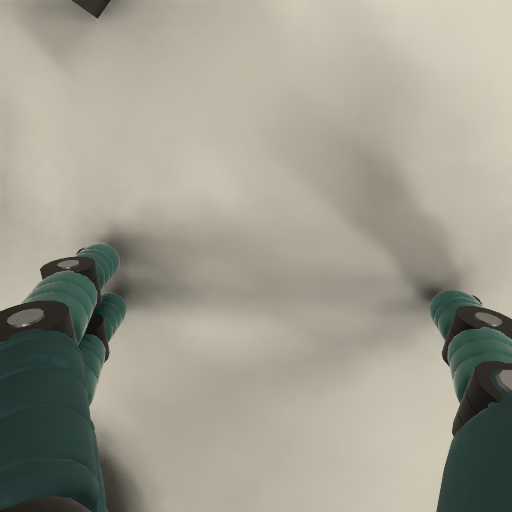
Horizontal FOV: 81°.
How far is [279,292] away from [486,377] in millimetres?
80

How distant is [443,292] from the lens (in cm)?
12.1

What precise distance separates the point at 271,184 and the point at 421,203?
61 millimetres

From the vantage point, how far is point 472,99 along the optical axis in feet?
0.35

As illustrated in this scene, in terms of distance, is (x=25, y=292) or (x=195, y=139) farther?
(x=25, y=292)

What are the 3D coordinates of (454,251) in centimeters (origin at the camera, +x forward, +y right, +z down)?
(12.5, 8.3, -0.2)

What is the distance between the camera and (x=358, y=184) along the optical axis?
118 mm

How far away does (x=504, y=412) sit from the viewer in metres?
0.06

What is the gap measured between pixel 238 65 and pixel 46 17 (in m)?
0.07

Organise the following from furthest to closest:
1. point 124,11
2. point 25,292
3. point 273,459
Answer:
point 273,459
point 25,292
point 124,11

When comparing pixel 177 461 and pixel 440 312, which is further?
pixel 177 461

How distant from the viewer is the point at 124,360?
157 millimetres

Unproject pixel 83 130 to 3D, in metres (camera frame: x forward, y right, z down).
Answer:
(0.118, -0.068, -0.049)

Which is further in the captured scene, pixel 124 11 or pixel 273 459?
pixel 273 459

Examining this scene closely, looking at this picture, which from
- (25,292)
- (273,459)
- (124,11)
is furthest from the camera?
(273,459)

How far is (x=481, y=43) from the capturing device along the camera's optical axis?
3.94 inches

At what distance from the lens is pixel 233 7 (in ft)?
0.33

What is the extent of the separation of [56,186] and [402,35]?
14.3cm

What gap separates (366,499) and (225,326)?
0.15 meters

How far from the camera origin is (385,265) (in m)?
0.13

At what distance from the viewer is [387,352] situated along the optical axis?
0.475ft

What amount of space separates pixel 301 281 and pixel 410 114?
3.03 inches

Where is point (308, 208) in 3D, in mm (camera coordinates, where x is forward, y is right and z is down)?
(123, 22, -20)
